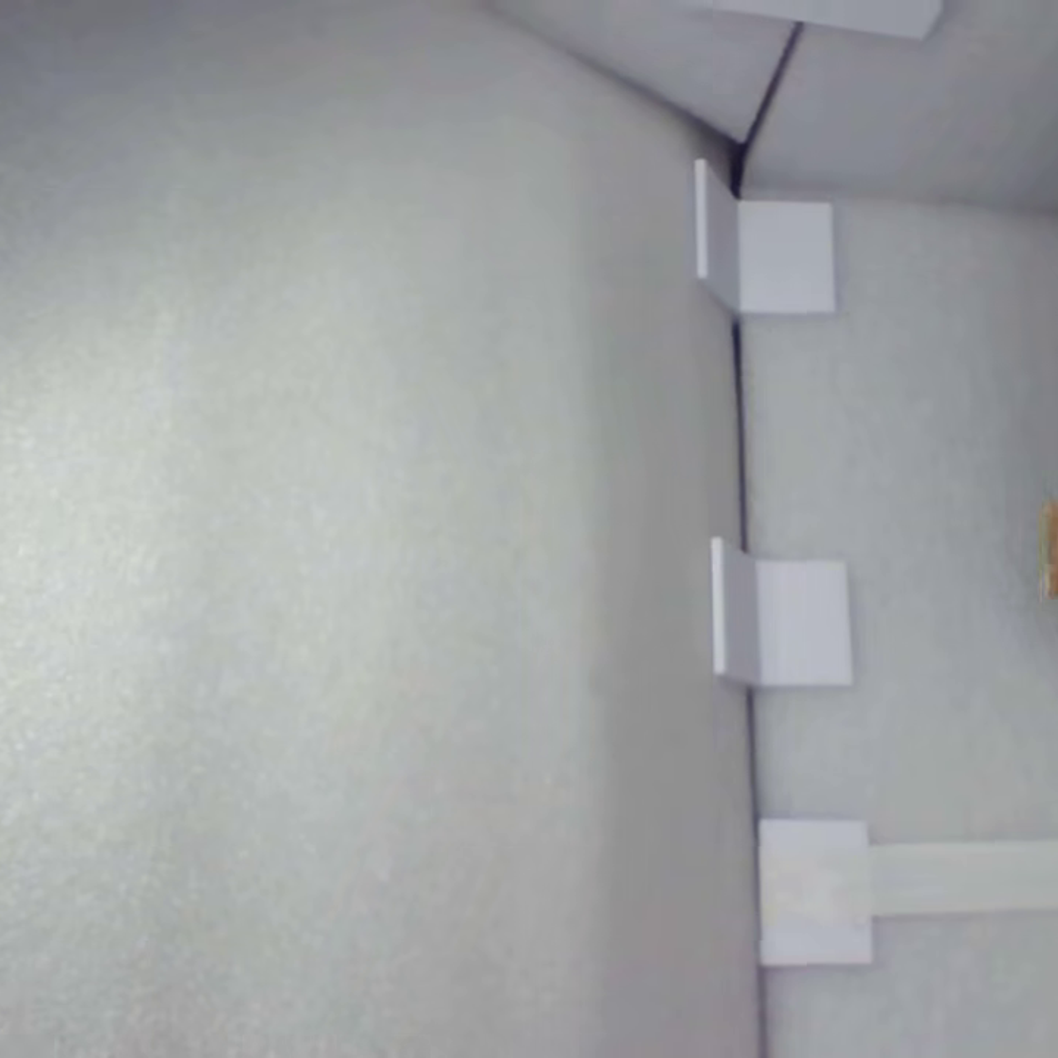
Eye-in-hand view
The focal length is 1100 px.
the white block at 813,850 grip opening ... 5.8 cm
